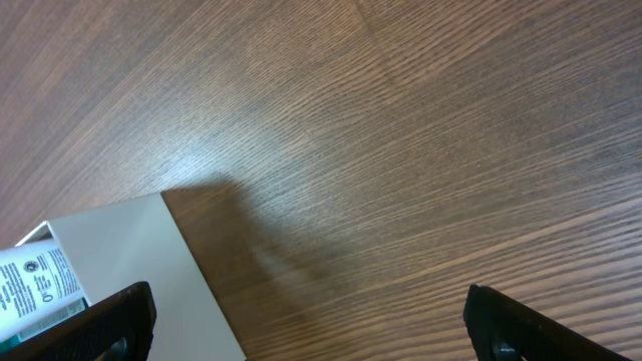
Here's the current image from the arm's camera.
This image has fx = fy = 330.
Q: Is the white Pantene tube located at (38, 284) positioned to the left or right of the gripper in this frame? Reply in plain English.
A: The white Pantene tube located at (38, 284) lies to the gripper's left.
Q: Quick one: depth of the white Pantene tube located at (38, 284)? Measure in mm. Reply in plain English.
A: The camera sees the white Pantene tube located at (38, 284) at a depth of 228 mm.
